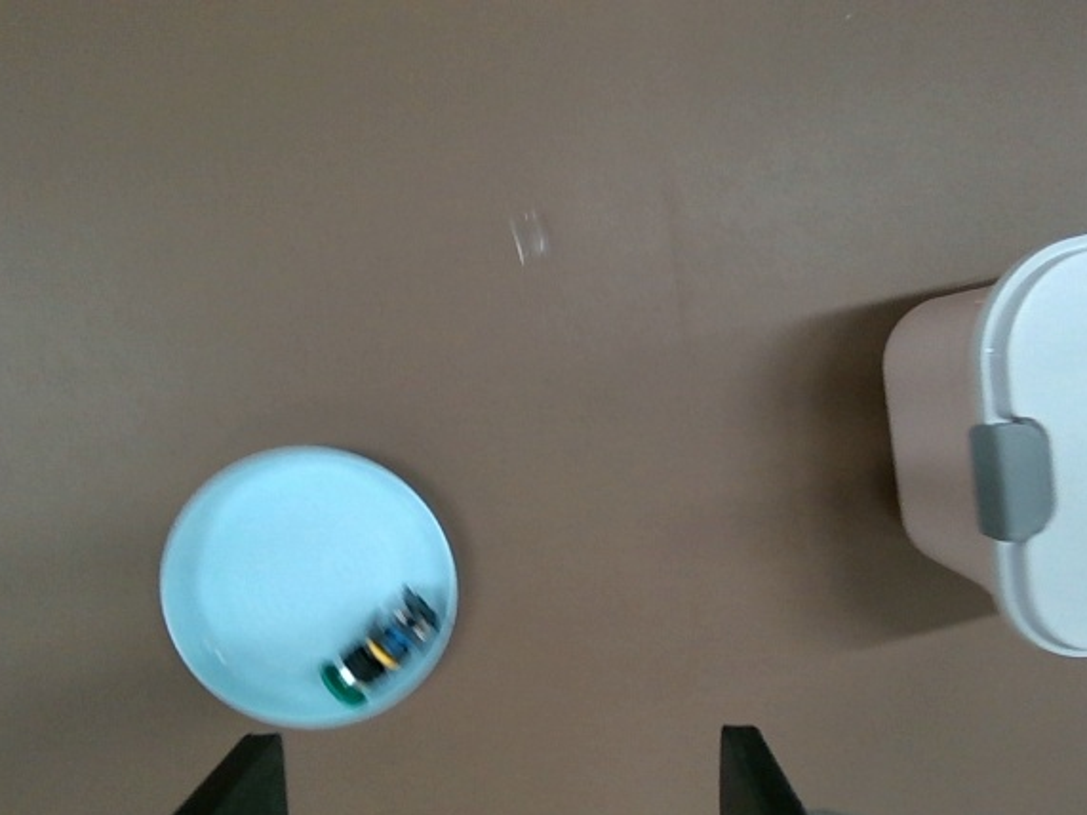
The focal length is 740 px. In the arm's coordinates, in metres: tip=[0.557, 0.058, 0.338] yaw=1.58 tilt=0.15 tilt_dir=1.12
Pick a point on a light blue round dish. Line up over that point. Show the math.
Light blue round dish: at (305, 541)
Spot straight below the gripper: (471, 480)
Offset right in the picture ≈ -0.111 m
Offset up in the picture ≈ -0.036 m
Picture right, in the arm's axes = (cos(yaw), sin(yaw)) = (cos(1.58), sin(1.58)) = (-0.009, 1.000)
Picture up, in the arm's axes = (-sin(yaw), cos(yaw)) = (-1.000, -0.009)
Move = offset right × picture right + offset up × picture up = -0.111 × (-0.009, 1.000) + (-0.036) × (-1.000, -0.009) = (0.037, -0.111) m
Goal = tip + move = (0.557, 0.058) + (0.037, -0.111) = (0.594, -0.053) m
Length of the move = √(0.037² + (-0.111)²) = 0.117 m
Lined up before moving (within 0.02 m)? 0.117 ≥ 0.02, so no
